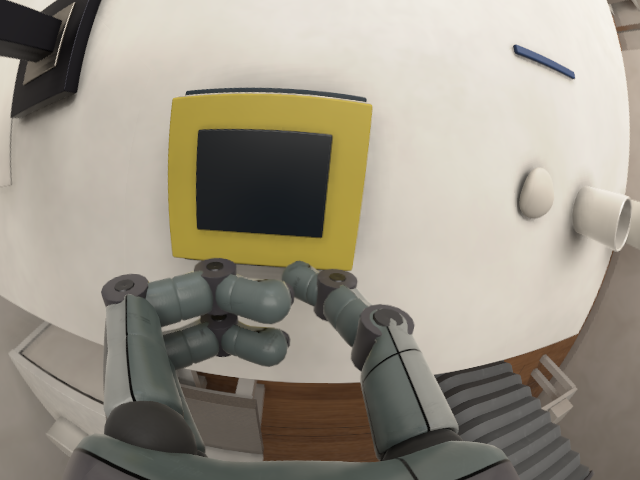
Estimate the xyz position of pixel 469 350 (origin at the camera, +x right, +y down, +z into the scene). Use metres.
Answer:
(0.239, 0.177, 0.323)

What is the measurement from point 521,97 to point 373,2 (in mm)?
211

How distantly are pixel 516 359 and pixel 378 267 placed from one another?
228.7 centimetres

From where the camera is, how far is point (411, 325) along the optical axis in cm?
8.0

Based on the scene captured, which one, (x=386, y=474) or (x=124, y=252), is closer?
(x=386, y=474)

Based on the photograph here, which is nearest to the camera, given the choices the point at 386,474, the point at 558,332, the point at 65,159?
the point at 386,474

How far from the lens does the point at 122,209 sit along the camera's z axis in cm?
22.1

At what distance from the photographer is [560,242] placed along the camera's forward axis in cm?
27.6

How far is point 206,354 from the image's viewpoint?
3.26 inches

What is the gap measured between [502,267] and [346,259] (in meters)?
0.251

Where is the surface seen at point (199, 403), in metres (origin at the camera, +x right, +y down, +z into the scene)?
(-0.475, 0.644, 0.759)

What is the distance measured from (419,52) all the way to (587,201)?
0.345m

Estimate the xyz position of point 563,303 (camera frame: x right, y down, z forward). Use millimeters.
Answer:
(496, 129, 325)

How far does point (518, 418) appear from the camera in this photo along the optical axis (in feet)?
1.042

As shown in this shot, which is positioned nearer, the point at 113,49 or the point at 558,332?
the point at 113,49

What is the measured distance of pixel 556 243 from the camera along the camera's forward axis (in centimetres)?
27.6

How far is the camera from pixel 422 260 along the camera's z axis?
0.263 metres

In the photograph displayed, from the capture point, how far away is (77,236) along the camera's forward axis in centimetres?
22.4

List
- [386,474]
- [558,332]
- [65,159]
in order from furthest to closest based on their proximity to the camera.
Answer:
[558,332] > [65,159] > [386,474]

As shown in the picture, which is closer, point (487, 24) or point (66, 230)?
point (487, 24)

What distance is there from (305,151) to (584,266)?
581 millimetres

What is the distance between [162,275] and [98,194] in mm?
130

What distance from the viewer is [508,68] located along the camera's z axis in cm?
19.3
